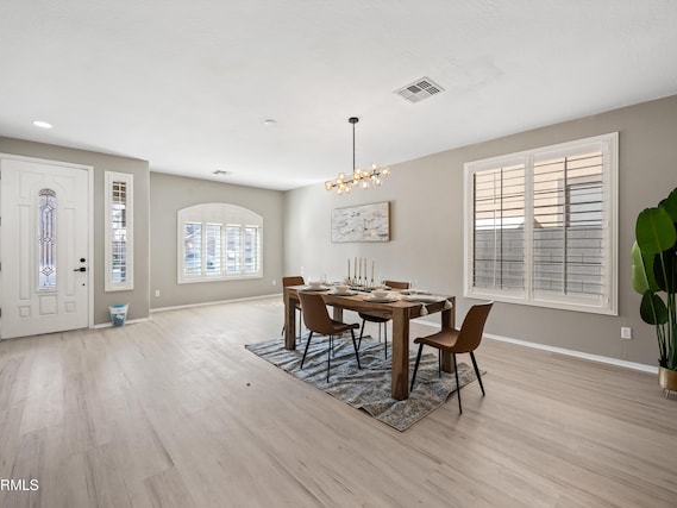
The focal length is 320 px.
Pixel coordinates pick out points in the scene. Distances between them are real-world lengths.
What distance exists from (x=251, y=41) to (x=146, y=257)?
4366mm

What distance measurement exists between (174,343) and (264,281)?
12.7 feet

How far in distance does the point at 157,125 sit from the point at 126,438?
11.1 ft

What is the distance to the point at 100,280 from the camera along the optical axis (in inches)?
192

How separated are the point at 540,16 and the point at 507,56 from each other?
42 centimetres

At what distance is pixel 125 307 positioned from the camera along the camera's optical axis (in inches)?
195

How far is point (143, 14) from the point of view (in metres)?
2.01

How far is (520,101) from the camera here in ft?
10.6

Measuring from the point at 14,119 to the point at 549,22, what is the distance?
5359 millimetres

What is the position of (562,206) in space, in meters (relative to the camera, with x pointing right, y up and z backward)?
(2.66, 0.57, -3.79)

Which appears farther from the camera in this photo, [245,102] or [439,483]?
[245,102]

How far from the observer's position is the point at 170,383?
9.51 feet

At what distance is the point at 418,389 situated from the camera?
2.77 meters

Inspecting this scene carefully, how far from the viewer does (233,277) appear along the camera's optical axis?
7.29m

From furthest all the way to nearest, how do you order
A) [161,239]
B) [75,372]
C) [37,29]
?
[161,239]
[75,372]
[37,29]

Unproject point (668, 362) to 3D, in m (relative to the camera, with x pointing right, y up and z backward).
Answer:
(2.84, -0.93, -2.76)

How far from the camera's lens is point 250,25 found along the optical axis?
2.12m

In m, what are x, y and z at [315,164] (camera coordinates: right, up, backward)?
(-0.41, 1.60, -5.63)

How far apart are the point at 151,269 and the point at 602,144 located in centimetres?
725

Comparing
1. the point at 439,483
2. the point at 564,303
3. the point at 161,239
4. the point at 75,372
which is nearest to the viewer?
the point at 439,483

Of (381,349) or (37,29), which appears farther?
(381,349)

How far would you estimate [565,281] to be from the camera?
378cm

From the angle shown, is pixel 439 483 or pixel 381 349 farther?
pixel 381 349
